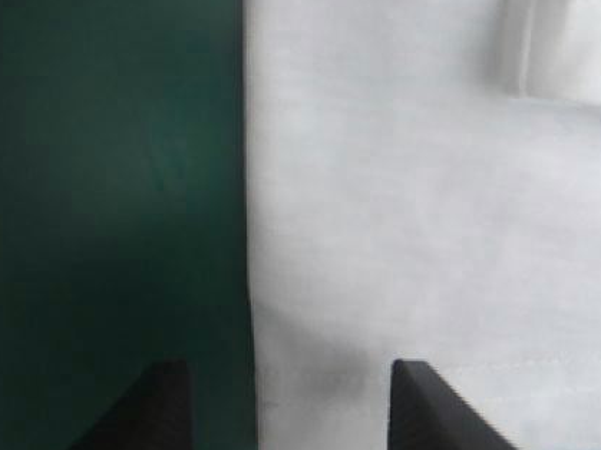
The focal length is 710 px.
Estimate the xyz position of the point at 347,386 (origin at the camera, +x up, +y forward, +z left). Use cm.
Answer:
(-3.2, 14.1, -0.9)

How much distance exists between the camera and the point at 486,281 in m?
0.138

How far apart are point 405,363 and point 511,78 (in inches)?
2.15

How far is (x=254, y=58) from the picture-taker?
124mm

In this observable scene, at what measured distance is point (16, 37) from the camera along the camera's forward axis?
0.405ft

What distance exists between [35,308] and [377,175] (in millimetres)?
70

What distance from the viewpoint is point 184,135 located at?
129 millimetres

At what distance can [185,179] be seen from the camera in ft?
0.429

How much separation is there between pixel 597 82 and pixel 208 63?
2.74 inches

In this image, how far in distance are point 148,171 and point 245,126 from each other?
0.79 inches

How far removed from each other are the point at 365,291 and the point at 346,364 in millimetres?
16

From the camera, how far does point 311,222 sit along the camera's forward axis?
5.17 inches

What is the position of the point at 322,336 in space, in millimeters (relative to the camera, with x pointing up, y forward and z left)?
(-22, 138, -4)

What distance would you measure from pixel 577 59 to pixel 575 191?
2.4 cm

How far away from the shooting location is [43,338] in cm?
13.6

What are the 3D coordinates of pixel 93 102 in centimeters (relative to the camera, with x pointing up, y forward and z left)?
(2.2, 12.7, 3.7)

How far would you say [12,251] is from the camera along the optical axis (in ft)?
0.431

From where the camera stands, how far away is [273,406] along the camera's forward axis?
0.462 ft
